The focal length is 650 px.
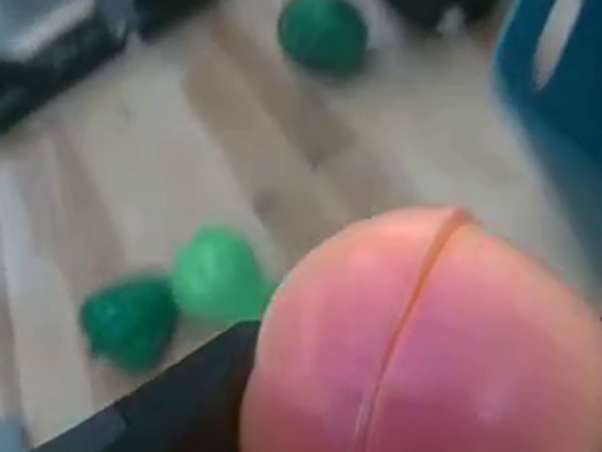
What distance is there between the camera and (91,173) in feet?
1.71

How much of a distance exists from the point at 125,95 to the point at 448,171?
32.2cm

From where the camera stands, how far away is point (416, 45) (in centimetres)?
44.7

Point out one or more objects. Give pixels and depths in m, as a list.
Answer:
- pink peach (434, 396): 0.065 m

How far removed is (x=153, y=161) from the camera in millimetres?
497

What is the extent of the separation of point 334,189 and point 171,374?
316mm

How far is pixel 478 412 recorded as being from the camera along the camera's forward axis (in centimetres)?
6.5

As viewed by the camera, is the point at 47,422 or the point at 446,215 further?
the point at 47,422

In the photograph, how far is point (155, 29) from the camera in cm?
61.2

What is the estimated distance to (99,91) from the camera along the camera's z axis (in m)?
0.60

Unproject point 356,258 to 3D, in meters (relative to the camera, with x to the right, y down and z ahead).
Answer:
(0.007, 0.004, 0.082)

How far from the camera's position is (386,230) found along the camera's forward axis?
8.4 centimetres

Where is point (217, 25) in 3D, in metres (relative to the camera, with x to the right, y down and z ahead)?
(-0.072, -0.176, 0.581)

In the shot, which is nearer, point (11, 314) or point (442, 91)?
point (442, 91)

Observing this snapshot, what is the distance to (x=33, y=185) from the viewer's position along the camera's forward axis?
549mm

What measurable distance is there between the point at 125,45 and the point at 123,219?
220mm

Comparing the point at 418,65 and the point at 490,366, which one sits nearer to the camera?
the point at 490,366
